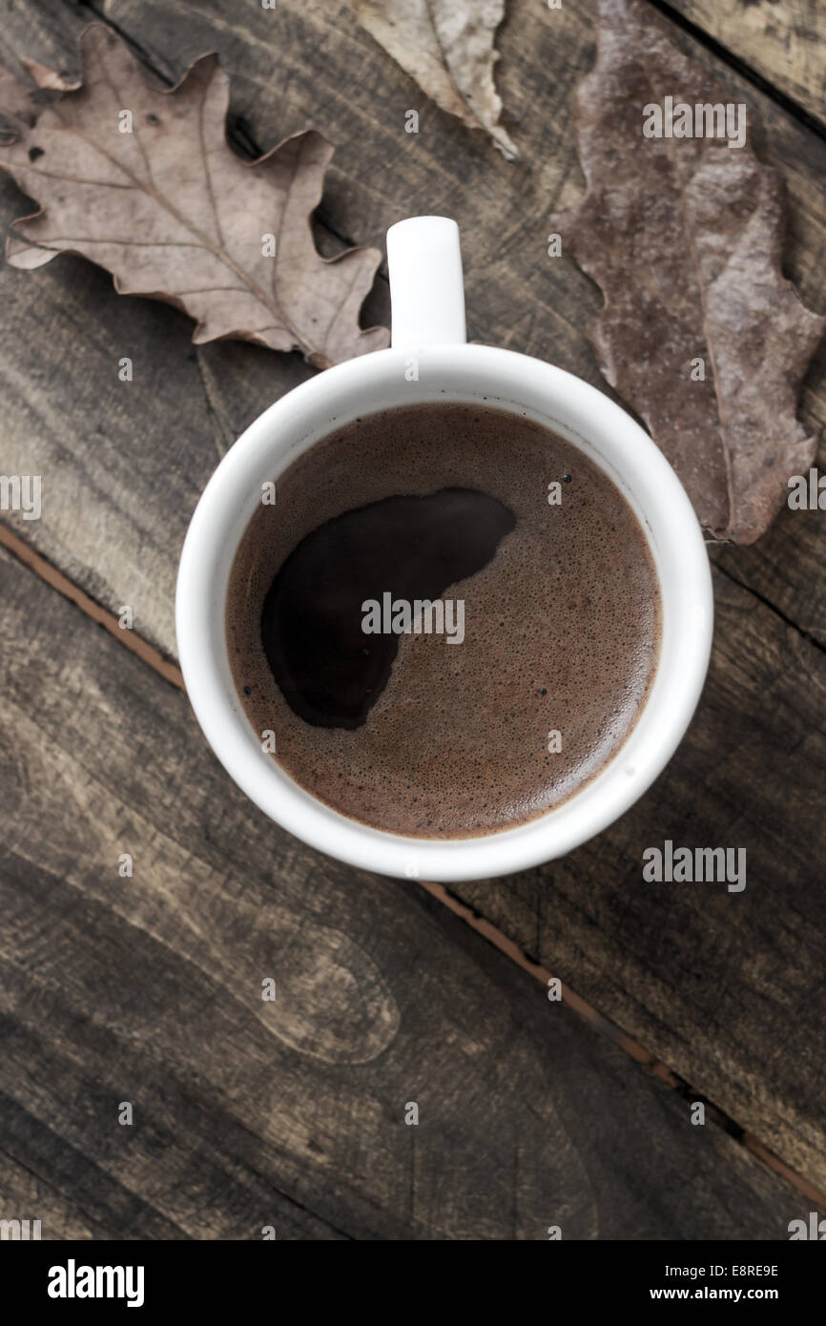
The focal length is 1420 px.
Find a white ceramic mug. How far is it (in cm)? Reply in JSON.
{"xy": [447, 381], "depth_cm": 24.5}
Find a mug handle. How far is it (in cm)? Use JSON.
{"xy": [425, 282], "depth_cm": 23.7}
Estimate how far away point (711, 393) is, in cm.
28.6
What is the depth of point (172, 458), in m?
0.29
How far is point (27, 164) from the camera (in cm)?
28.3
